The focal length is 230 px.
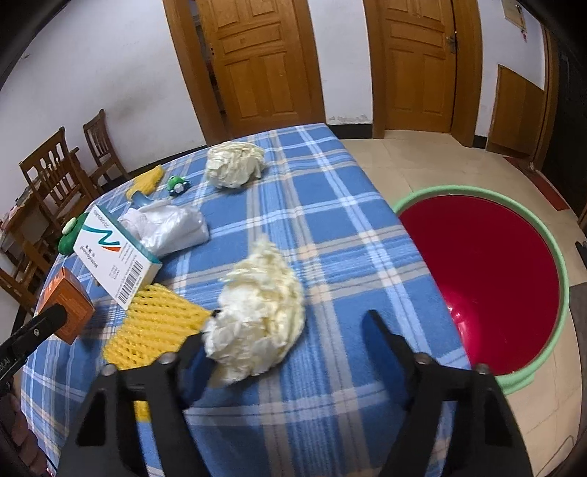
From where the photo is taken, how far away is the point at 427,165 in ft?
3.924

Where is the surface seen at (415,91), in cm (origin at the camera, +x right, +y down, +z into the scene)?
(100.6, -135.8, 129.5)

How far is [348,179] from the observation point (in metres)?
0.214

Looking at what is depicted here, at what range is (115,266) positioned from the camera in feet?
0.449

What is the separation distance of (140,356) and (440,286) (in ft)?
1.384

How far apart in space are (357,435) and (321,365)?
0.044 metres

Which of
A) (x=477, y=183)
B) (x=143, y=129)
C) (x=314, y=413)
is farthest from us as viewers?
(x=143, y=129)

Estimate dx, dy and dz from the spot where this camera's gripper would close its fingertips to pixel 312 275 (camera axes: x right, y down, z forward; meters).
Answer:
(0.011, -0.023, 0.019)

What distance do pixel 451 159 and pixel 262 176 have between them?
163.7 centimetres

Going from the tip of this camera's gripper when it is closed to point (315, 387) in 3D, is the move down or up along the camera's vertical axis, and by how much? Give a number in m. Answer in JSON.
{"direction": "down", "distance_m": 0.032}

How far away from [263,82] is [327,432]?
6.587ft

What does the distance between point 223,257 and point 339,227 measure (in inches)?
3.71

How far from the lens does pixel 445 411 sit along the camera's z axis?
0.251 feet

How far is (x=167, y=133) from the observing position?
150.5cm

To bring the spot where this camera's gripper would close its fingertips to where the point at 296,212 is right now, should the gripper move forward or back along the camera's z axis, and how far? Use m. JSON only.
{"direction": "forward", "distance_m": 0.064}

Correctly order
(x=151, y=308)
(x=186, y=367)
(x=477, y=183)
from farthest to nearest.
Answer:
(x=477, y=183) > (x=151, y=308) > (x=186, y=367)

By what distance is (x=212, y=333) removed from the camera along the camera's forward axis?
0.086 m

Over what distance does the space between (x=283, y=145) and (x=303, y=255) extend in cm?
21.2

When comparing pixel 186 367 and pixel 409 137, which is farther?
pixel 409 137

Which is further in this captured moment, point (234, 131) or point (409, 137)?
point (234, 131)

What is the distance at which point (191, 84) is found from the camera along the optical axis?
1.191 metres

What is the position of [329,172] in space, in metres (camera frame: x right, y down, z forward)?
(0.038, -0.089, 0.230)

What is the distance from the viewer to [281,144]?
303 mm

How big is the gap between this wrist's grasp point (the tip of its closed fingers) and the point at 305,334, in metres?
0.012

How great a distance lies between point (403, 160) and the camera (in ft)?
4.123

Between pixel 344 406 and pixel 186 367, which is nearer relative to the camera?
pixel 186 367

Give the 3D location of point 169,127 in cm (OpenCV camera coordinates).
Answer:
(-105.4, -107.6, 146.5)
